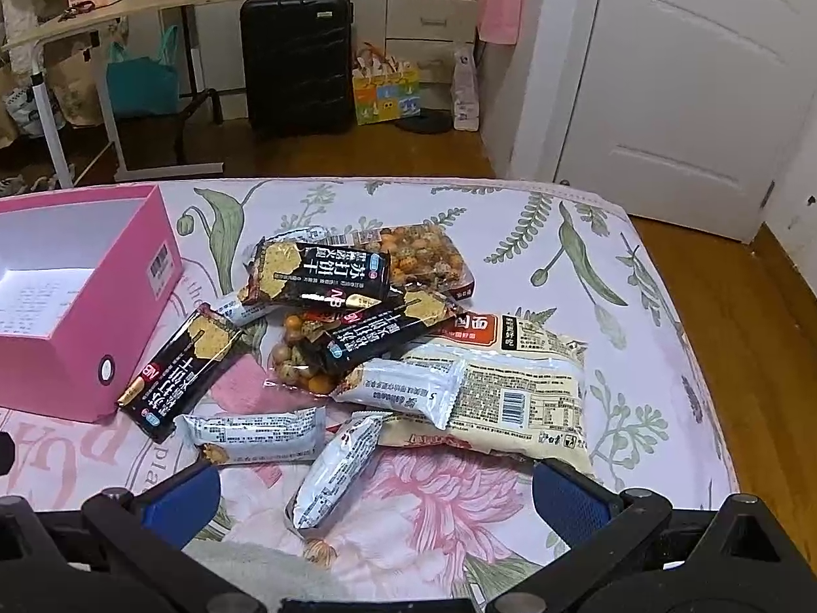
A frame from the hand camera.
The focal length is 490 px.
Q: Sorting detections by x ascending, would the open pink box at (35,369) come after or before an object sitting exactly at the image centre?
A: before
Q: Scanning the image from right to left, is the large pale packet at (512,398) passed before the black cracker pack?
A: yes
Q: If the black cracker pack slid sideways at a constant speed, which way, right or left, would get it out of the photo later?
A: right
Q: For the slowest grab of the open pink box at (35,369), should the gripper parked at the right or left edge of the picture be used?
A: right
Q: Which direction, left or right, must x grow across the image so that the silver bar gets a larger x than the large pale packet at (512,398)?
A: left
